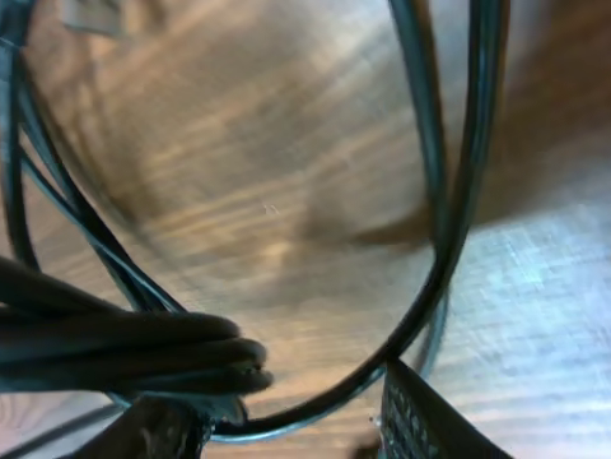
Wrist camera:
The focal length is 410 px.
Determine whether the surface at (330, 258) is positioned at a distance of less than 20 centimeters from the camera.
Yep
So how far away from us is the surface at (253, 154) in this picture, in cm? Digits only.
11.5
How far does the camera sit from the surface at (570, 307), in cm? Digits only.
10.2
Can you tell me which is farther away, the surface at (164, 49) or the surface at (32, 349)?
surface at (164, 49)
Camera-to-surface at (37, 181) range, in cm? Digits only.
15.7
